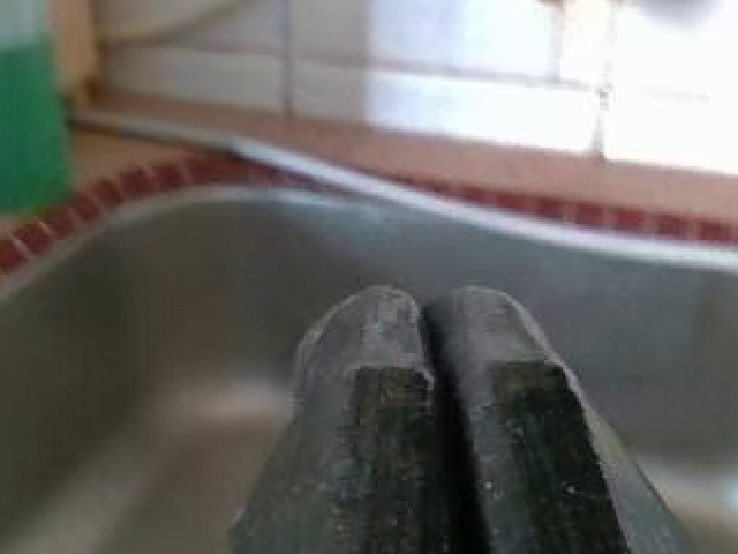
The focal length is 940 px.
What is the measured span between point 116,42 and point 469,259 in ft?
0.939

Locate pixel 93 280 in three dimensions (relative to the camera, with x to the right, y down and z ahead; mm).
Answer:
(-139, 2, 464)

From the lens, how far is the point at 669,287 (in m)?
0.427

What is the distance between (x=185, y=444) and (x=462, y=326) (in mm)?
452

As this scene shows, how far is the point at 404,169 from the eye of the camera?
49.5 centimetres

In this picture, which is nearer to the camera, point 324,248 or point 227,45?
point 324,248

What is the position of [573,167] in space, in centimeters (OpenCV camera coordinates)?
(10.8, -5.8, 49.5)

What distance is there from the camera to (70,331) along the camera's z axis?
0.453m

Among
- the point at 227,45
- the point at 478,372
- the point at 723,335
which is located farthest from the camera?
the point at 227,45

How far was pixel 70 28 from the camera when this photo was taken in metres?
0.554

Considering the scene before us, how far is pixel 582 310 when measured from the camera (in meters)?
0.449

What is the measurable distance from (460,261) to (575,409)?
1.295ft

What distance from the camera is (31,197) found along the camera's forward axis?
443 millimetres

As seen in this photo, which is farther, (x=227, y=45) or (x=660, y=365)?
(x=227, y=45)

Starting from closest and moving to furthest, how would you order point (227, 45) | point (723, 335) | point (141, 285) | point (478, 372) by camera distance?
point (478, 372) → point (723, 335) → point (141, 285) → point (227, 45)

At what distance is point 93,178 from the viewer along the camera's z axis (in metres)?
0.485

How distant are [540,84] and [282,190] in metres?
0.153

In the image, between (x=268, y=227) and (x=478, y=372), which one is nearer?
(x=478, y=372)

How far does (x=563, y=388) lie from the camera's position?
2.78 inches

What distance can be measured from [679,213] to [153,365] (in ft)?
0.932

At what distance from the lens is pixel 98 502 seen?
0.469 m

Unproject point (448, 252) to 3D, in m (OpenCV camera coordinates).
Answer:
(0.039, -0.012, 0.463)

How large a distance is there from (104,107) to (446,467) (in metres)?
0.545
